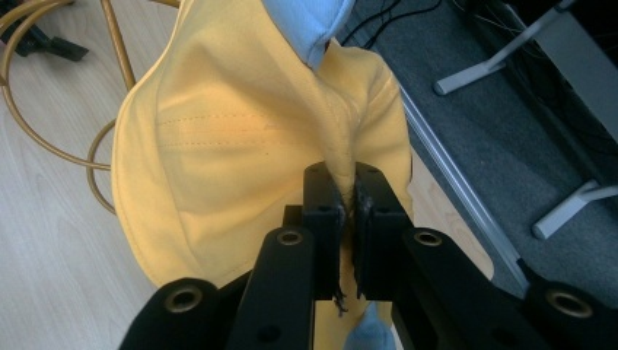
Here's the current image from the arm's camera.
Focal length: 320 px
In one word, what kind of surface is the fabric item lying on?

Table

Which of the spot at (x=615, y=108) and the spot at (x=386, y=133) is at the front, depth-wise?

spot at (x=386, y=133)

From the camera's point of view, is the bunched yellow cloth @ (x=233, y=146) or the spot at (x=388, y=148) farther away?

spot at (x=388, y=148)

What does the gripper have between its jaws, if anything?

The gripper is pinching a fold of yellow fabric.

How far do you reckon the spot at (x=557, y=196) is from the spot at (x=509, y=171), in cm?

27.4

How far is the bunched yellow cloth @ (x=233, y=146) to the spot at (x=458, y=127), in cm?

146.0

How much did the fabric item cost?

Can't tell from the photo.

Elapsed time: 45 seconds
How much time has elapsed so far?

So far, 45 seconds have elapsed.

